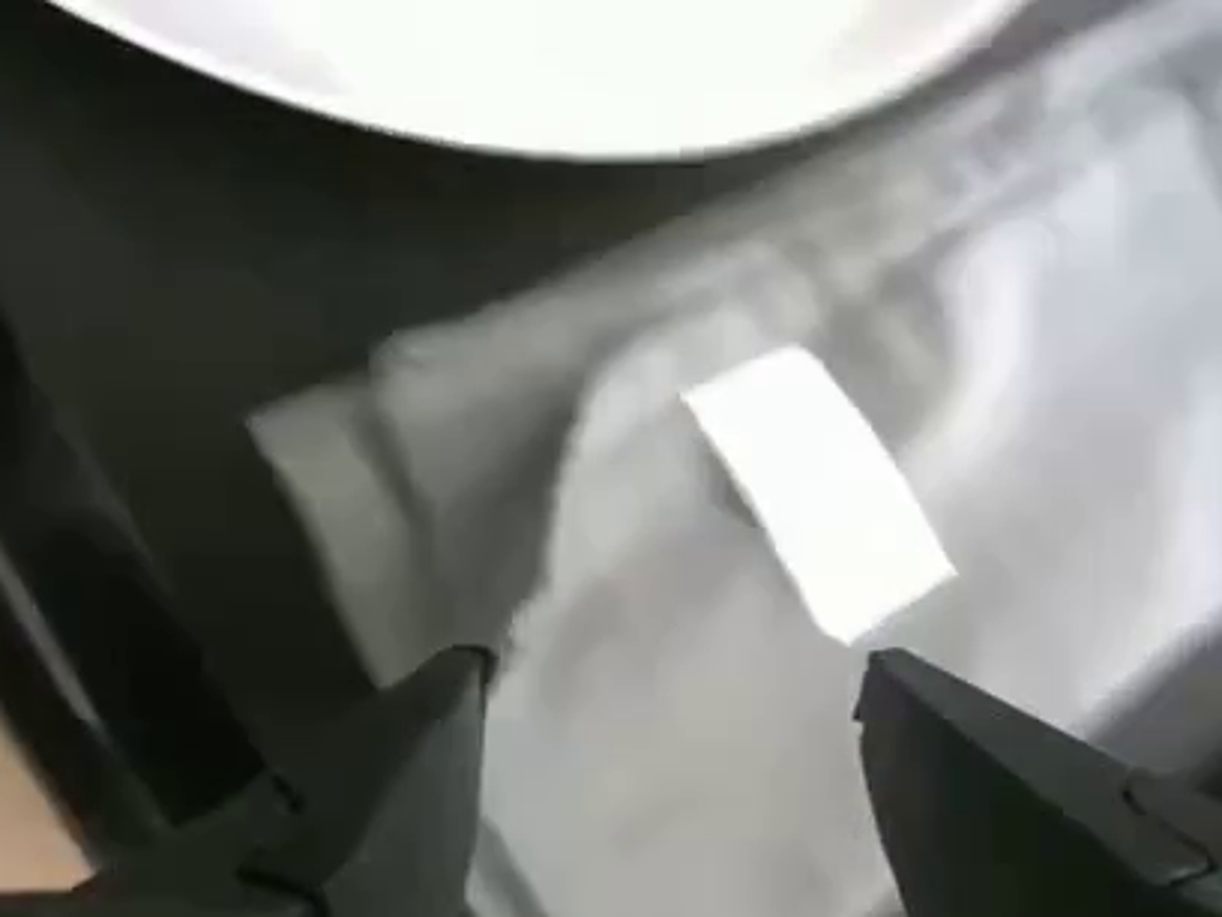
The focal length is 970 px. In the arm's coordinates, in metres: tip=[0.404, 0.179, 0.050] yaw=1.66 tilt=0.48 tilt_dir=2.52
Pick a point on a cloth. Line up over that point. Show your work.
Cloth: at (675, 675)
Where the gripper would land: (572, 651)
Error right in the picture ≈ 0.019 m
Error up in the picture ≈ -0.005 m
Picture right, in the arm's axes = (cos(yaw), sin(yaw)) = (cos(1.66), sin(1.66)) = (-0.089, 0.996)
Picture up, in the arm's axes = (-sin(yaw), cos(yaw)) = (-0.996, -0.089)
Move = error right · picture right + error up · picture up = 0.019 · (-0.089, 0.996) + (-0.005) · (-0.996, -0.089) = (0.003, 0.019) m
Target = tip + move = (0.404, 0.179) + (0.003, 0.019) = (0.407, 0.198) m
Distance to move = √(0.003² + 0.019²) = 0.019 m
Already lined up (within 0.02 m)? 0.019 < 0.02, so yes
